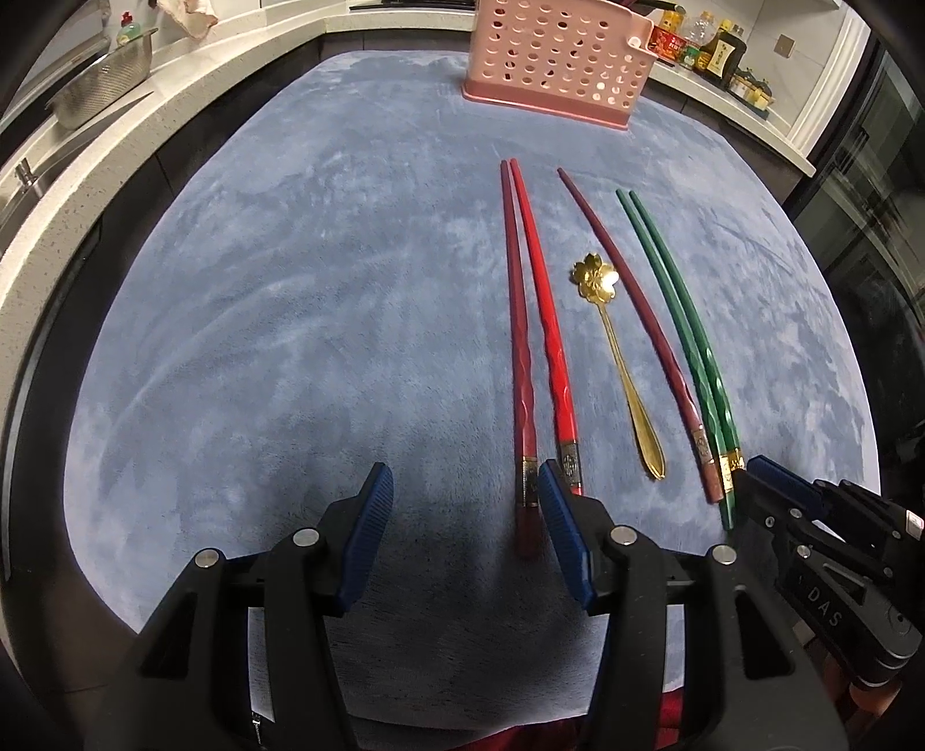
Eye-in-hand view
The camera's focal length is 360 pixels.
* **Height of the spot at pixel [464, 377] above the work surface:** 0 centimeters.
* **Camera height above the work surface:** 14 centimeters.
